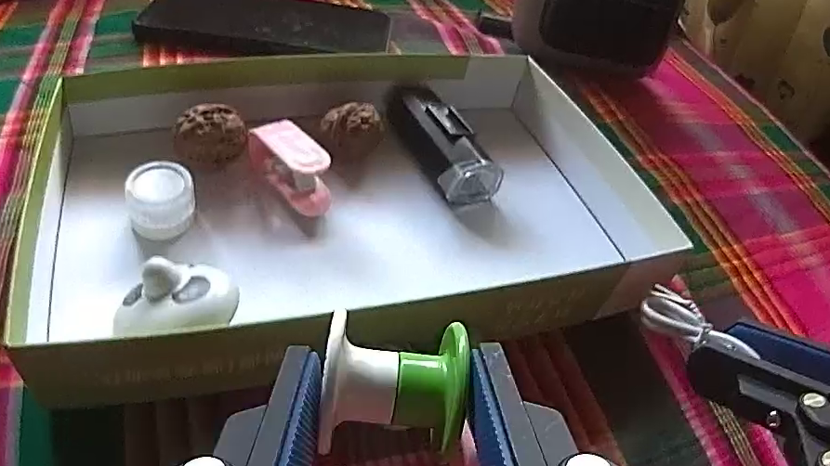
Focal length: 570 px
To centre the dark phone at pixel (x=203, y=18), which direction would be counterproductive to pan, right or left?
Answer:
Right.
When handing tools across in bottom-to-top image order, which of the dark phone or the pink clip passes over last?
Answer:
The dark phone.
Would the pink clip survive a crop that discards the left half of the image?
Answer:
No.
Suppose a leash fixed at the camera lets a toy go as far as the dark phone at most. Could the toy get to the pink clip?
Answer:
Yes.
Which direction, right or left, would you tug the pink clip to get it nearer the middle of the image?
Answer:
Right.
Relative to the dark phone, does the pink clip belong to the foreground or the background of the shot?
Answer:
The foreground.
